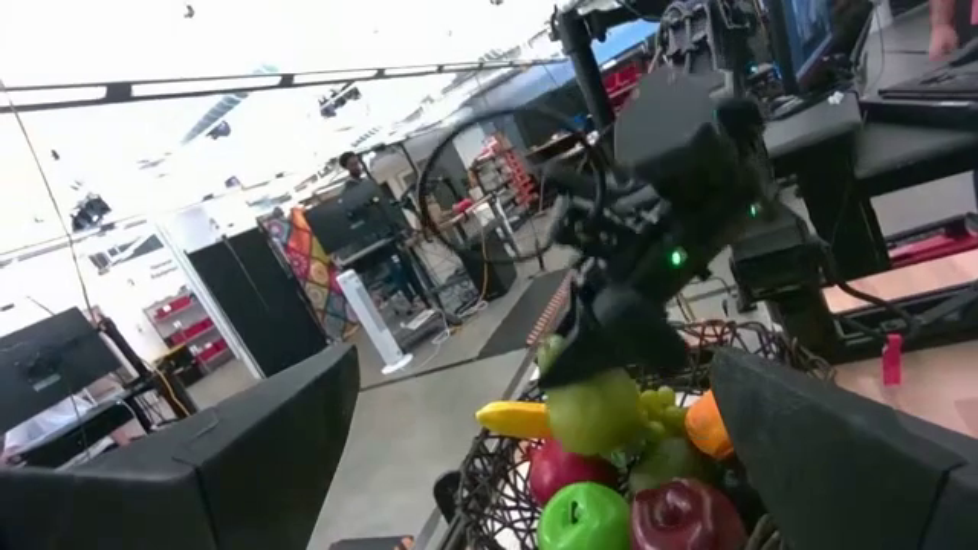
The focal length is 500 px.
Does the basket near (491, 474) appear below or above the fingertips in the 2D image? below
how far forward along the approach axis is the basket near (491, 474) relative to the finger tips 28.5 cm
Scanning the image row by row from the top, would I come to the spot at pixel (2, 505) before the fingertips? no
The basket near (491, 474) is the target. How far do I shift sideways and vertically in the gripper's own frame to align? left by 1.3 cm, down by 28.2 cm
